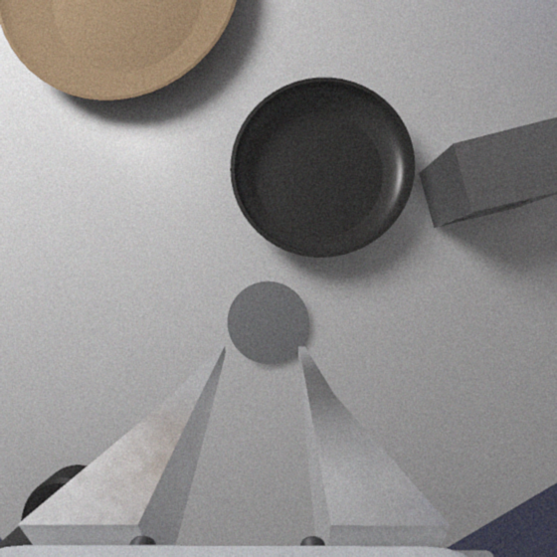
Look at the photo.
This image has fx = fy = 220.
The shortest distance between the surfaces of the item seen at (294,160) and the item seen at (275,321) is 1.4 inches.
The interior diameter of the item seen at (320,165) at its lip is 7.0 inches.
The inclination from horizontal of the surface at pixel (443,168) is 90 deg.
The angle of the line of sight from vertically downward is 3 deg.
